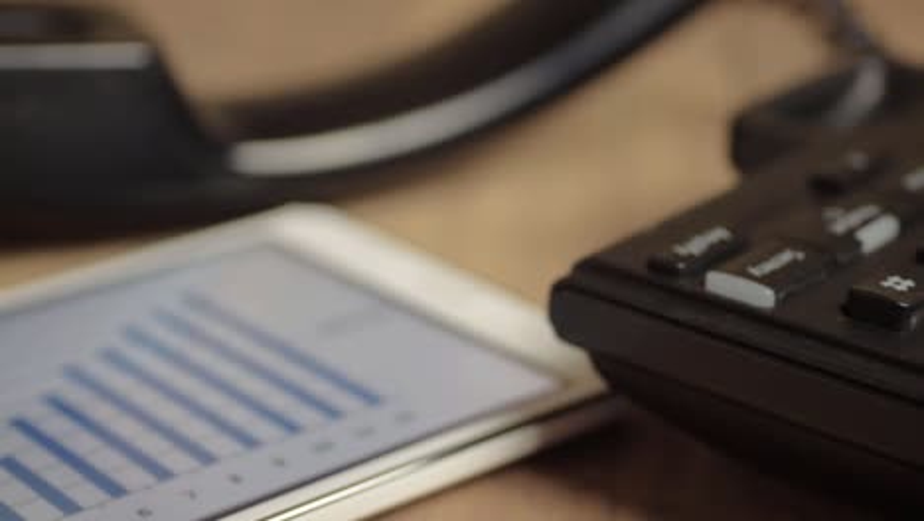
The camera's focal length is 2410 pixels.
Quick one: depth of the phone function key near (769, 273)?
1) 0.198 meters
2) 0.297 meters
2) 0.297 meters
